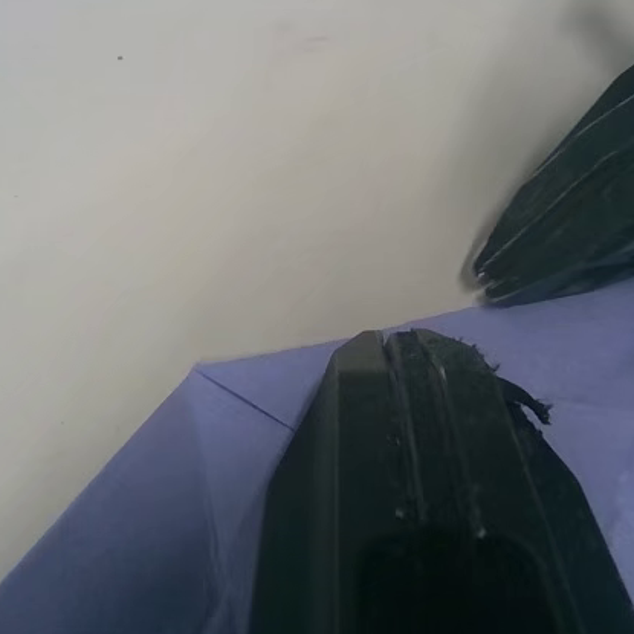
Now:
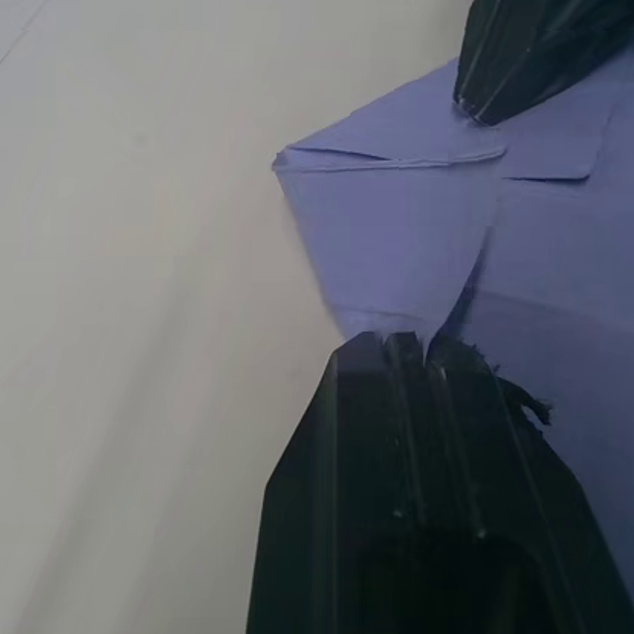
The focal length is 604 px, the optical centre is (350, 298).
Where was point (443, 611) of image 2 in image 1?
on the gripper
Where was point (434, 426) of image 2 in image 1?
on the gripper
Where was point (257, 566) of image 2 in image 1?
on the gripper
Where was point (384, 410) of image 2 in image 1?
on the gripper
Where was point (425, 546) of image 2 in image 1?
on the gripper
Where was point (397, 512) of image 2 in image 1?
on the gripper
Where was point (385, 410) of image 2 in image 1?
on the gripper
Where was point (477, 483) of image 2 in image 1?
on the gripper
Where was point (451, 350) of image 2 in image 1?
on the gripper
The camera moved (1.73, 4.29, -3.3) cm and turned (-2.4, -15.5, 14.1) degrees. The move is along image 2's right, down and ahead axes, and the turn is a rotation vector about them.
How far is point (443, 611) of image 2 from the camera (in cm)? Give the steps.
Same point in image 1: it moves with the camera, so can't triangulate
Depth by eye ≈ 5.6 cm
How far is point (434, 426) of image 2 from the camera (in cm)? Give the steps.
Same point in image 1: it moves with the camera, so can't triangulate
Depth by eye ≈ 6.7 cm
